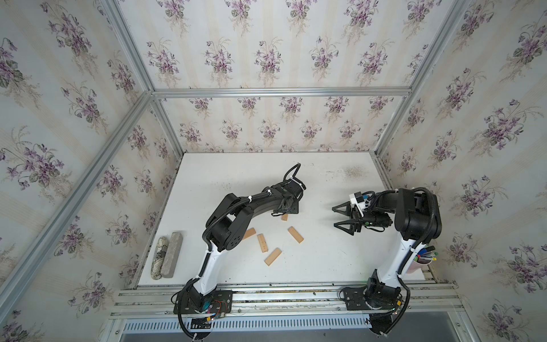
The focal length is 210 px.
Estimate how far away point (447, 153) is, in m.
0.817
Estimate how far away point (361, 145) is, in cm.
125.9
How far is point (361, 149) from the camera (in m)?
1.279
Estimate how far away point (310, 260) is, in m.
0.844
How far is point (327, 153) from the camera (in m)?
1.261
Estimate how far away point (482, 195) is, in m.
0.684
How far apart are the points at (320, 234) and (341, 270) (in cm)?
15.9
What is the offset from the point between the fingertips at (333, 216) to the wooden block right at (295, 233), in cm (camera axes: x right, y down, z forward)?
-14.8, 8.8, 6.8
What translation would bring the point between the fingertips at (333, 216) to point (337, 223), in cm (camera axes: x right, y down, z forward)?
0.3, 1.5, -5.2
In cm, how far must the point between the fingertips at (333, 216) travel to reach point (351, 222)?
8.8
